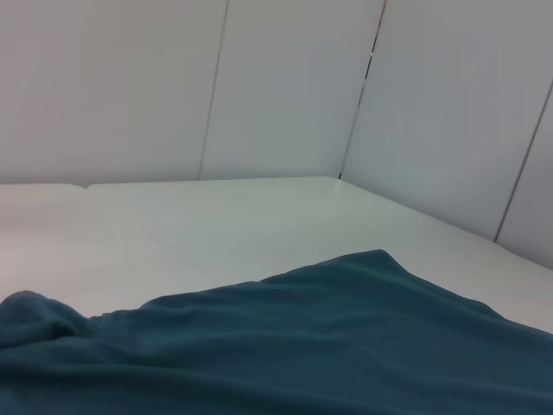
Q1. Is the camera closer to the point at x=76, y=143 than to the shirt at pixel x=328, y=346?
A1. no

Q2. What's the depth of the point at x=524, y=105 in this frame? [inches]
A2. about 35.8 in

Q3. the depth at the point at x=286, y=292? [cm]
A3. about 55.7 cm

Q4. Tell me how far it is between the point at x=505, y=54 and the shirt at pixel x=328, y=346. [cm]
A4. about 69.9 cm

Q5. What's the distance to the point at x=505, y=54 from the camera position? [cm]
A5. about 93.0 cm

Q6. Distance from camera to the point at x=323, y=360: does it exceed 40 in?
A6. no

